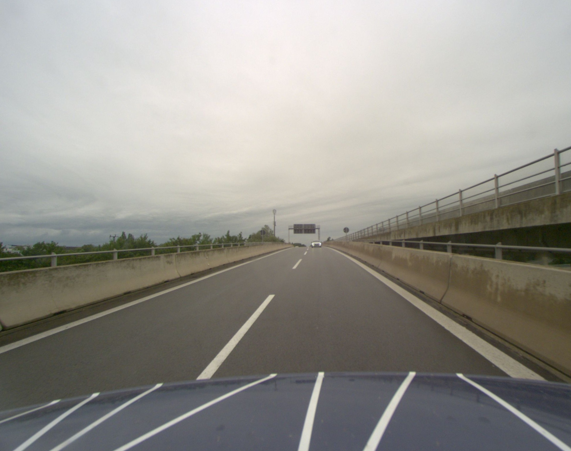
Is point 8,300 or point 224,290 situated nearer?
point 8,300

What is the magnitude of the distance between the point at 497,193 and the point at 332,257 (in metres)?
13.5

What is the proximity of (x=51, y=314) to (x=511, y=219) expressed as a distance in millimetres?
11666

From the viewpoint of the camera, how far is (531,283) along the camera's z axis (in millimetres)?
35492

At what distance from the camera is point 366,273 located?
11.1m

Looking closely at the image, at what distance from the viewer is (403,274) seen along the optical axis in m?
7.71

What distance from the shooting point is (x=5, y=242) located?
4747cm

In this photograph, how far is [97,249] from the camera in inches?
1847

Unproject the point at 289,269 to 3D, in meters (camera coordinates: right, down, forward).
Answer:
(0.29, 2.28, 13.71)

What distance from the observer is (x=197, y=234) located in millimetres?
51037

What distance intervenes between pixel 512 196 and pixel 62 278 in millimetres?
13786

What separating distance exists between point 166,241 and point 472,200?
50.8 metres

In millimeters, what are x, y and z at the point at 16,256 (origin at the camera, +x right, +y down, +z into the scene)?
(-38642, 4677, 45225)

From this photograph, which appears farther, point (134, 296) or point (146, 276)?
point (146, 276)

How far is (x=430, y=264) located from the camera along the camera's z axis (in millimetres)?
5865

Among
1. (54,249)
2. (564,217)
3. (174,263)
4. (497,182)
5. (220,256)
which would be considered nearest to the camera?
(564,217)

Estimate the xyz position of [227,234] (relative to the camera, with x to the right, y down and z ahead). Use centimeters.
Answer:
(-983, 164, 4983)

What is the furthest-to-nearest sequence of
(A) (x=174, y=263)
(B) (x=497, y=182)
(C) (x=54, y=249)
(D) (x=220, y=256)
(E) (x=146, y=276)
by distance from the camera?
(C) (x=54, y=249) → (D) (x=220, y=256) → (A) (x=174, y=263) → (E) (x=146, y=276) → (B) (x=497, y=182)

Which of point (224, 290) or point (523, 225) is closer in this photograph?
point (523, 225)

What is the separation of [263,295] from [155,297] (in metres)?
3.91

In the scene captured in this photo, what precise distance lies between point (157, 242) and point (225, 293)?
43.1m

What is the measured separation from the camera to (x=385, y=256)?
10.3 meters

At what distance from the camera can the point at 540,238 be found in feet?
27.3
